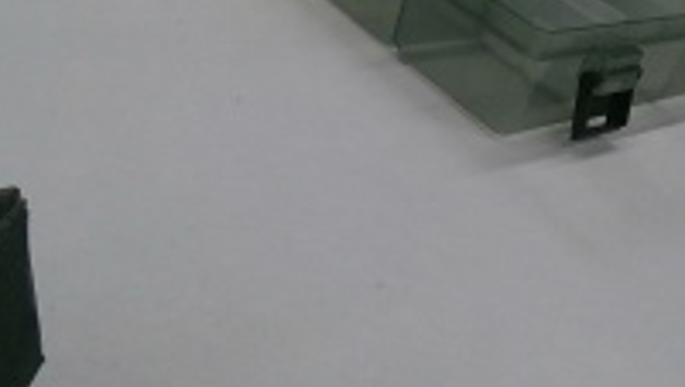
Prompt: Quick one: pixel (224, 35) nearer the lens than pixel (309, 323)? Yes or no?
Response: no

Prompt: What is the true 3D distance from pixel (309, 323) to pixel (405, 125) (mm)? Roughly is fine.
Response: 102 mm

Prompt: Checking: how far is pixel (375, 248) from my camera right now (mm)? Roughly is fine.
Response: 205 mm

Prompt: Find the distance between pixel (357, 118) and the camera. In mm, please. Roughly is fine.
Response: 256 mm

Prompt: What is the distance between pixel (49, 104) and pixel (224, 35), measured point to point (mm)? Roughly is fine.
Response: 79 mm

